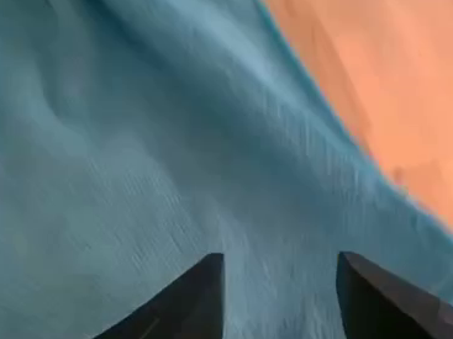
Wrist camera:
[request] Along the approach vector, what's the offset from the TCP to the cloth located at (96, 137)? Roughly is fine.
[reply] 5 cm
[request] Identify whether the cloth located at (96, 137) is left or right of the gripper in the image.
[reply] Left
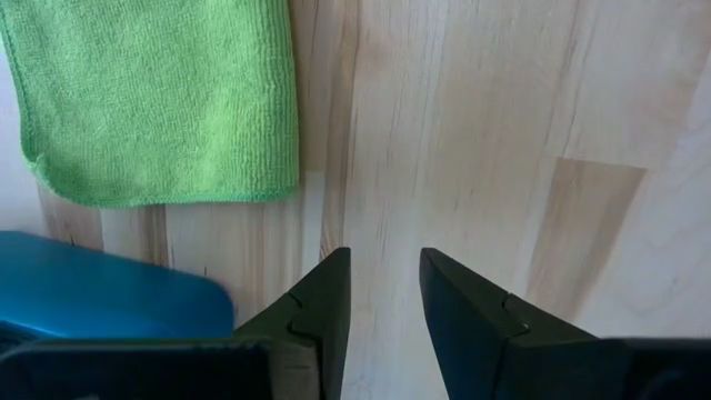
[request] Along the approach vector, what's the offset from the TCP to the lime green microfiber towel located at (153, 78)? Roughly is fine.
[reply] 9 cm
[request] Identify whether the lime green microfiber towel is left or right of the gripper in the image.
[reply] Left
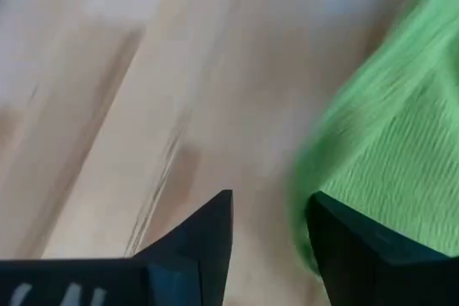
[request] Along the approach vector, what's the offset from the TCP to the lime green microfiber towel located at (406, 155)? Roughly is fine.
[reply] 3 cm
[request] Identify whether the lime green microfiber towel is left or right of the gripper in the image.
[reply] Right
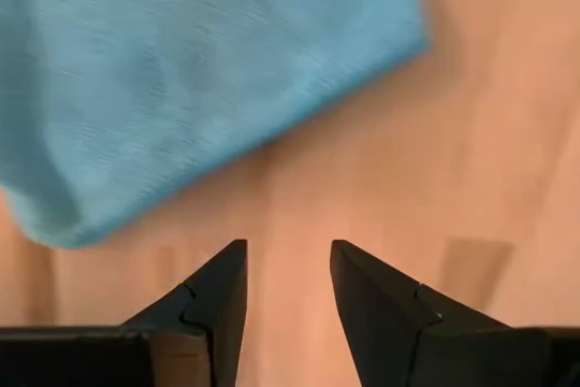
[request] Along the approach vector, what's the offset from the TCP to the light blue towel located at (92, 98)? Roughly is fine.
[reply] 5 cm
[request] Identify whether the light blue towel is left or right of the gripper in the image.
[reply] Left
